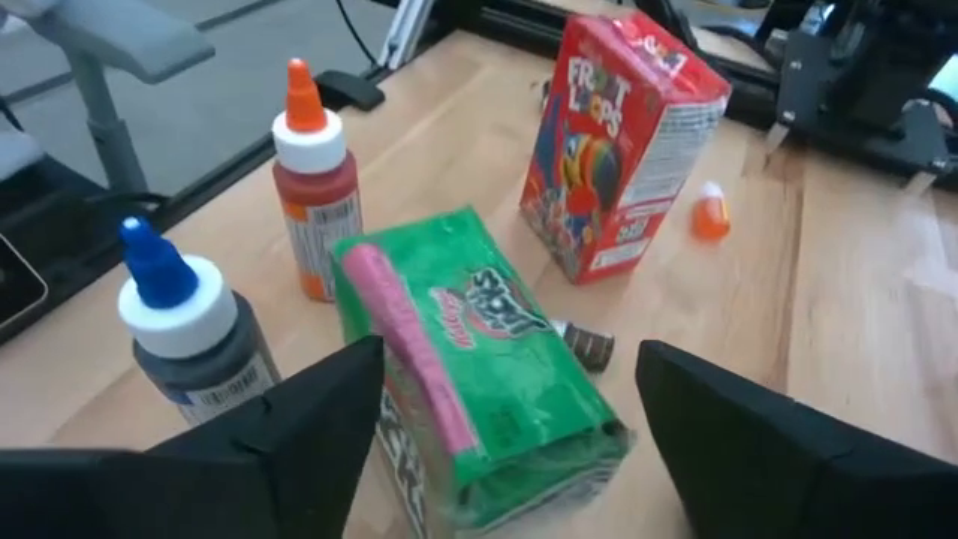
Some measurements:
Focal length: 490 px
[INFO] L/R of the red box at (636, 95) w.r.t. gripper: right
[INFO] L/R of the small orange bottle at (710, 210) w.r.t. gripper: right
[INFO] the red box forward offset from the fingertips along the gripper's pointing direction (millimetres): 118
